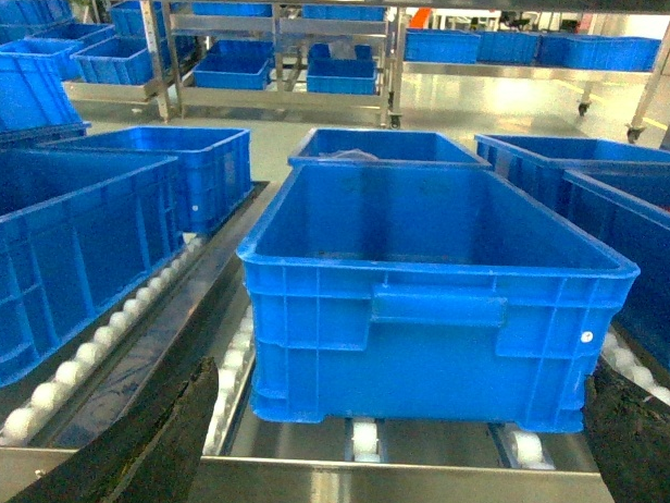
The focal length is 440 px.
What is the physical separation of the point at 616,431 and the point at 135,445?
0.297ft

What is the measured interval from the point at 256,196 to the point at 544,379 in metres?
0.898

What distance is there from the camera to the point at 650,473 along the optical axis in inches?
3.01

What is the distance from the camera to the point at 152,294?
2.097 ft

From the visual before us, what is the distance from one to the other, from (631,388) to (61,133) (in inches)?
48.97

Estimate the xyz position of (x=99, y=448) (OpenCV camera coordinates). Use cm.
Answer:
(-3.9, 3.3, 7.2)

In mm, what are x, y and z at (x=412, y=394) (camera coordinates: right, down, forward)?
(68, 125, 377)

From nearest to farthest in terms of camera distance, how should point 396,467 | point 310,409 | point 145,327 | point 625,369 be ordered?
point 396,467 < point 310,409 < point 625,369 < point 145,327

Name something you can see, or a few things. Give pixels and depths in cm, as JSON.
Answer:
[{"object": "large blue crate", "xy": [434, 303], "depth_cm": 32.3}]

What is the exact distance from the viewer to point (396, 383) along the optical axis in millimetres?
372

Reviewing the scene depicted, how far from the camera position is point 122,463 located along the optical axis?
0.069 metres

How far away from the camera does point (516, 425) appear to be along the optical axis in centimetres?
39.8

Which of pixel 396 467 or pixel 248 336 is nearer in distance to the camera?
pixel 396 467

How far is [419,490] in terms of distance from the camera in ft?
1.081

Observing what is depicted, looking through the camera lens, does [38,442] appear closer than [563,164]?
Yes

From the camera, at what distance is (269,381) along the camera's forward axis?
0.378 m

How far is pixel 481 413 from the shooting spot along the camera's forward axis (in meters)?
0.382

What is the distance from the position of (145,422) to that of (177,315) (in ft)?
1.578
